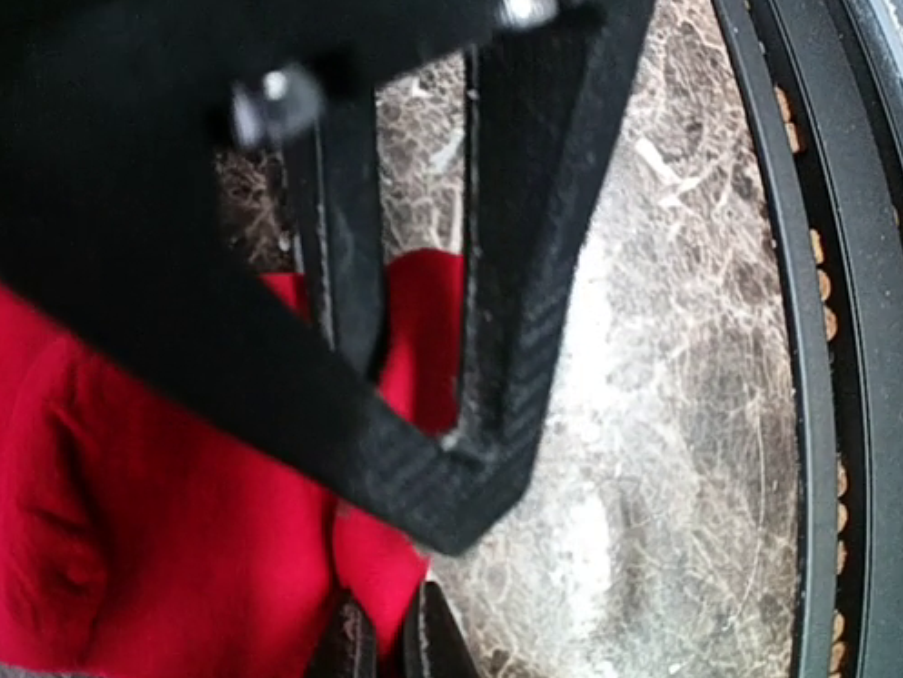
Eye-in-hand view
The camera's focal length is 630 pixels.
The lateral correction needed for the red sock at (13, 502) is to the left.
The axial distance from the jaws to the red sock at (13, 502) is 0.6 cm.
